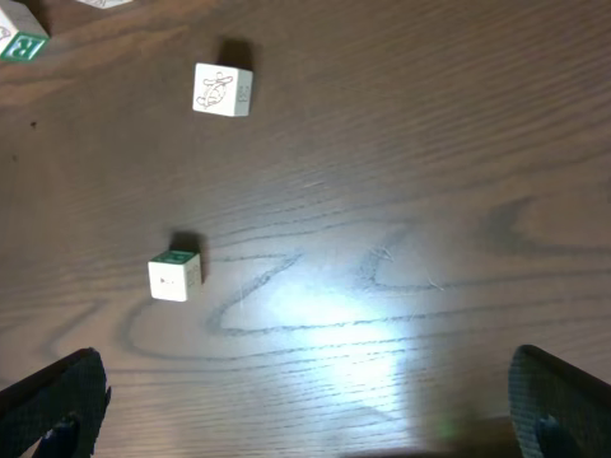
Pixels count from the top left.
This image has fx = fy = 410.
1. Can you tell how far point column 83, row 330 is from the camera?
389 millimetres, roughly.
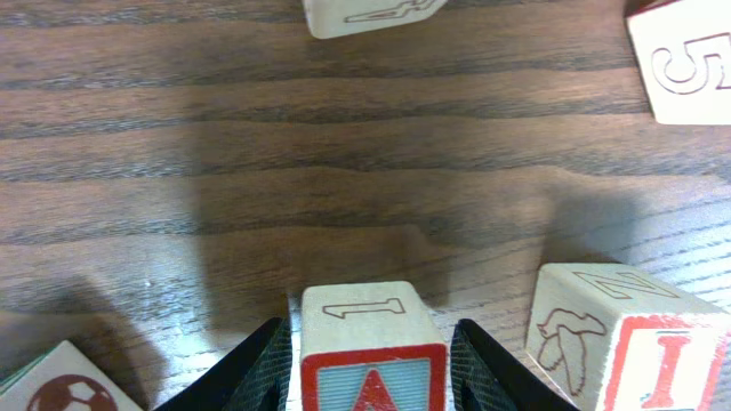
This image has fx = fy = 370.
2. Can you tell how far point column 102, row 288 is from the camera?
91 millimetres, roughly.
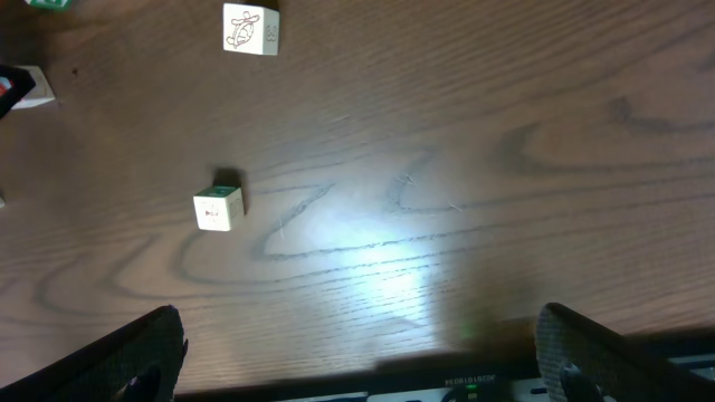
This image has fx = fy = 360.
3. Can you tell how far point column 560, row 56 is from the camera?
240 millimetres, roughly.
